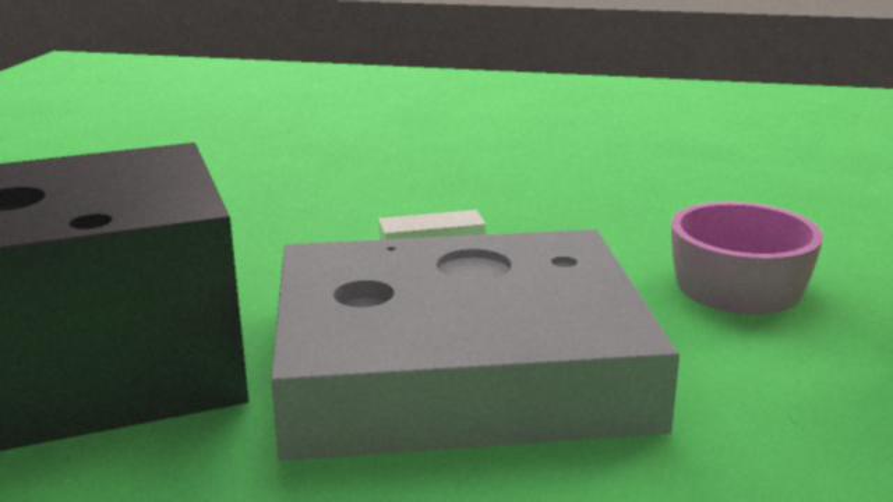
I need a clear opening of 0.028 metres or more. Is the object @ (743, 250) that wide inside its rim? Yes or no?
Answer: yes
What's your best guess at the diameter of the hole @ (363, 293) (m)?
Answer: approximately 0.024 metres
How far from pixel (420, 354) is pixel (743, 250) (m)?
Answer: approximately 0.213 metres
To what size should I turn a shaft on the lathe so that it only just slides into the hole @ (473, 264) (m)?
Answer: approximately 0.031 metres
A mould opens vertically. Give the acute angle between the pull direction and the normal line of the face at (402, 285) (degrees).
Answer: approximately 1°
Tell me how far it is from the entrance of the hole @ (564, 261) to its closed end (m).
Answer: approximately 0.003 metres
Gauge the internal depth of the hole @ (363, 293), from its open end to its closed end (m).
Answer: approximately 0.008 metres
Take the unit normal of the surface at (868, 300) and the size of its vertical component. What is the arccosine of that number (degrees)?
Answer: approximately 0°
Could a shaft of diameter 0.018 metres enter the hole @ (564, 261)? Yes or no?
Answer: no
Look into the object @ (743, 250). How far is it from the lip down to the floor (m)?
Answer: approximately 0.024 metres
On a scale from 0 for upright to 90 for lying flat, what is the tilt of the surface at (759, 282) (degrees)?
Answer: approximately 9°
